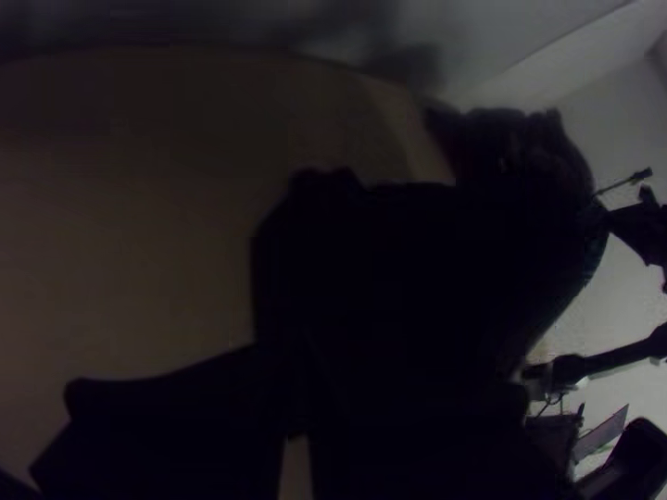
Looking at this photo, what's the depth of the spot at (x=217, y=99)? (Unit: m) Answer: 0.272
Depth estimate for the spot at (x=41, y=195), please. (Unit: m) Answer: 0.148
What's nearer the camera in this picture, the spot at (x=523, y=139) or the spot at (x=217, y=244)? Answer: spot at (x=217, y=244)
the depth at the spot at (x=451, y=35)? (Unit: m) Answer: 0.616
How far off is the spot at (x=70, y=218) from whoever took this picture? (Unit: m) Answer: 0.162
Find the depth of the spot at (x=490, y=101). (Unit: m) Answer: 1.182
